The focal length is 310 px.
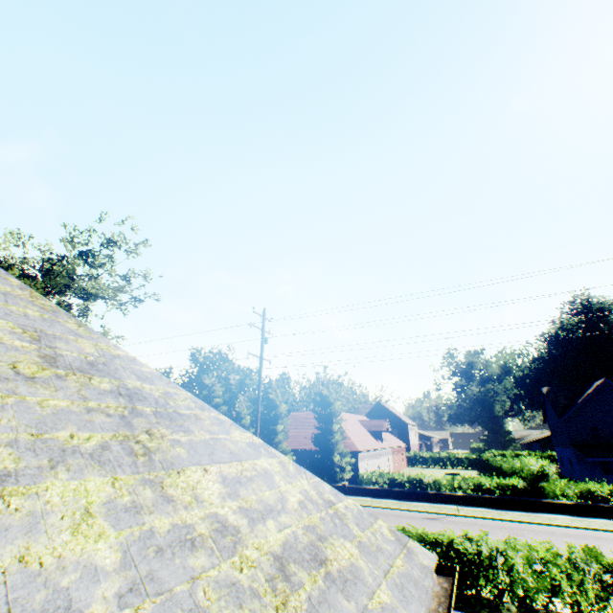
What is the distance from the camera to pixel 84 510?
60.9 inches

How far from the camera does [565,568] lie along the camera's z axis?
28.1ft

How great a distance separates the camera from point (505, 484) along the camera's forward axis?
22672 mm

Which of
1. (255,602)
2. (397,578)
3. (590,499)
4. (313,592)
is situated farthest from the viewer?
(590,499)

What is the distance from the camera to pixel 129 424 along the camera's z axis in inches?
92.0

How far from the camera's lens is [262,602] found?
1697 millimetres

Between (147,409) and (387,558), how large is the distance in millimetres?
2630

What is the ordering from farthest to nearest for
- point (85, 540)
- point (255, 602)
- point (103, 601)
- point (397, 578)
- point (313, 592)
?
point (397, 578)
point (313, 592)
point (255, 602)
point (85, 540)
point (103, 601)

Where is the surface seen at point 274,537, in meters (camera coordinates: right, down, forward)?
(-0.23, 1.67, 2.21)

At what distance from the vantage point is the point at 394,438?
166 ft

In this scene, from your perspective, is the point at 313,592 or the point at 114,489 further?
the point at 313,592

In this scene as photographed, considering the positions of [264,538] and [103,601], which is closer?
[103,601]

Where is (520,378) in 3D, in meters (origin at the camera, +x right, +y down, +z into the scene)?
(41.64, 14.07, 59.62)

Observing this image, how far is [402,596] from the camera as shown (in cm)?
254

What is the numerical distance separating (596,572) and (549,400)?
1586 inches

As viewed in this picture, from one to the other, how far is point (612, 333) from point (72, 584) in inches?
2744

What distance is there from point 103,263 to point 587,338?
2688 inches

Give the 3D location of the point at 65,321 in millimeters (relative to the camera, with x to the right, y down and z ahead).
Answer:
(-2484, 153, 3160)

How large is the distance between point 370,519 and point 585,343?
65.5m

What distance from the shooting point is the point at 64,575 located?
1.26 m

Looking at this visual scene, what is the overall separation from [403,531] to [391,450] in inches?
1428

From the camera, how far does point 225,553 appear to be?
1837mm

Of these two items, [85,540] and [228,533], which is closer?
[85,540]
